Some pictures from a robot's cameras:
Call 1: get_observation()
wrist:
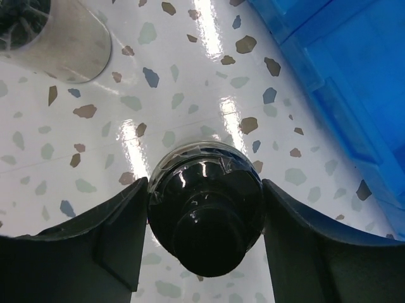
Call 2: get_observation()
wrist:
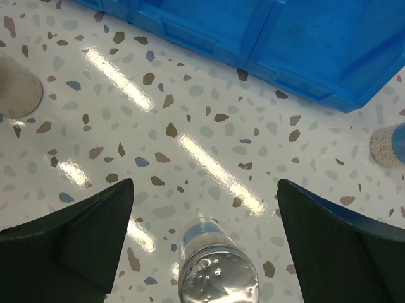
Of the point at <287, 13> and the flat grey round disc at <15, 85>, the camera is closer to the flat grey round disc at <15, 85>.
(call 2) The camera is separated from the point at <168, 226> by 12.5 inches.
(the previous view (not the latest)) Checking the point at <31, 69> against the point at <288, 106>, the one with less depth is the point at <31, 69>.
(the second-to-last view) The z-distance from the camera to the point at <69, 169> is 9.0 inches.
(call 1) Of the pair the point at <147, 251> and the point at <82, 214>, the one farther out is the point at <147, 251>.
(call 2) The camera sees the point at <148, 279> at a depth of 12.1 inches.
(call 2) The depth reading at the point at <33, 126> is 12.4 inches.
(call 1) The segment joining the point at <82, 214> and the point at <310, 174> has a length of 8.0 inches.
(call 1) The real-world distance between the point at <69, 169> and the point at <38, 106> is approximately 2.5 inches.
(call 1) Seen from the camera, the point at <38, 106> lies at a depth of 8.7 inches.
